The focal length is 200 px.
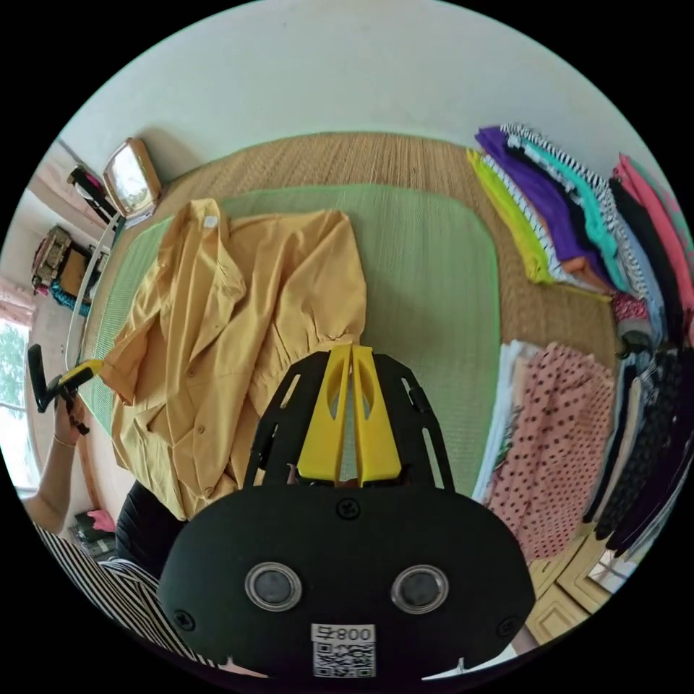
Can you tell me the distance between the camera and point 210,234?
30.1 centimetres

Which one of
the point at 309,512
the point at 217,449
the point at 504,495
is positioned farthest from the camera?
the point at 217,449

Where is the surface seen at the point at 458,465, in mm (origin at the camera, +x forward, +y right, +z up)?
(226, 146, -152)

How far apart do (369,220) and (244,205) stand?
27.5cm

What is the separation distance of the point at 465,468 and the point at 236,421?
1.055 feet

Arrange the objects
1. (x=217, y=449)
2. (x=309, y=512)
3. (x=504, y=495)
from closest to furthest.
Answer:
(x=309, y=512)
(x=504, y=495)
(x=217, y=449)

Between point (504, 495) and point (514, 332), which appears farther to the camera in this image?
point (514, 332)

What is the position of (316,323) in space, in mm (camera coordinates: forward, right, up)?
(265, -45, 39)

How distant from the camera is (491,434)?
0.735 feet

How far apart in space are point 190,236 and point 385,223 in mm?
405

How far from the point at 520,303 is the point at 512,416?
182 mm

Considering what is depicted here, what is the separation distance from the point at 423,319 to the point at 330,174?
0.354 metres

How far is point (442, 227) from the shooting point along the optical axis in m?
0.279

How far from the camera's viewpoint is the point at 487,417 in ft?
0.760

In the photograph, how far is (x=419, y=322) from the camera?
26.1 cm

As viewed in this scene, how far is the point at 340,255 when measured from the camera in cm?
27.8

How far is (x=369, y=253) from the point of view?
0.282m

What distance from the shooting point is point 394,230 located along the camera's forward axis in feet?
0.935

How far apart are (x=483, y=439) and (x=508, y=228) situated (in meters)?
0.378

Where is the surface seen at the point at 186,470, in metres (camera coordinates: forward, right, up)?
(0.221, -0.253, -0.181)

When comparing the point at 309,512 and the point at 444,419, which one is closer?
the point at 309,512

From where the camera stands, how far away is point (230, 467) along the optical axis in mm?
241
